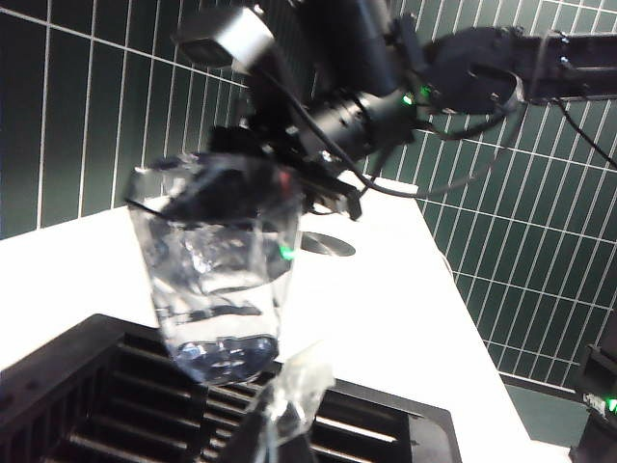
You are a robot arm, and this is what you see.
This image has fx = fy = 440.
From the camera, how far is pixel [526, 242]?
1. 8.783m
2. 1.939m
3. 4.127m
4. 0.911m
2
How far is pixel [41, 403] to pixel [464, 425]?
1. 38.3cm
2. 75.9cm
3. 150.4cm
1
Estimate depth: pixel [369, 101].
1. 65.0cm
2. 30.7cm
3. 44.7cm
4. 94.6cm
2
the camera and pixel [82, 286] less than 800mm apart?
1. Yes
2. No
1
